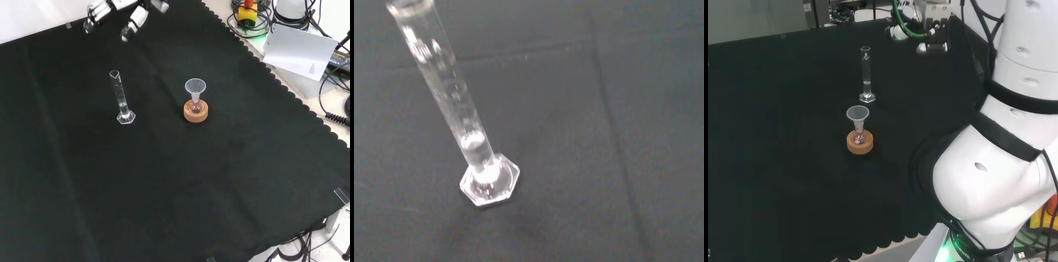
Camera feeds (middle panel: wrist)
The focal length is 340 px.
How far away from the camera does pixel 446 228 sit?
0.323m

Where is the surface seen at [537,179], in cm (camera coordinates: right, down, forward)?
(0.8, 4.9, 34.4)

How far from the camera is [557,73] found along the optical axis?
1.498ft

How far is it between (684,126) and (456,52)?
0.344 meters

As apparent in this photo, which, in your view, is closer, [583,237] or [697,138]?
[583,237]

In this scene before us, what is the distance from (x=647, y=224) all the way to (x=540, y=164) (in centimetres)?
11.8

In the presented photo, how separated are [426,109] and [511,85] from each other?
11.6cm

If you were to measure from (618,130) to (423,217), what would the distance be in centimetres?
22.2

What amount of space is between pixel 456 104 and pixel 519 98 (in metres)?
0.180

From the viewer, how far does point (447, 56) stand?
23.3 centimetres

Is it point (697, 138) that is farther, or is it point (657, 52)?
point (657, 52)

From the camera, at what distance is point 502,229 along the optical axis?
12.29 inches

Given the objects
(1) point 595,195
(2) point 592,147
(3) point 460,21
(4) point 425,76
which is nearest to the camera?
(4) point 425,76

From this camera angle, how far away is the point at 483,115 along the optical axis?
0.423 meters

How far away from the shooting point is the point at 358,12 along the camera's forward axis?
0.687 m

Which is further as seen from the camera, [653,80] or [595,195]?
[653,80]

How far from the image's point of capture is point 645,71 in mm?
433

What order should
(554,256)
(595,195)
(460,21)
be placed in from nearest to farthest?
(554,256)
(595,195)
(460,21)

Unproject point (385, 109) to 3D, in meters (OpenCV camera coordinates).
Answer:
(-0.192, -0.028, 0.461)

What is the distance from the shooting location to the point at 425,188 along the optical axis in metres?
0.359

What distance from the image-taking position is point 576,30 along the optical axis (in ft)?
1.707

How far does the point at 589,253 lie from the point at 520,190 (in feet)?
0.293

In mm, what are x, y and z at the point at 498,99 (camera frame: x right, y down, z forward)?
(-39, -41, 440)
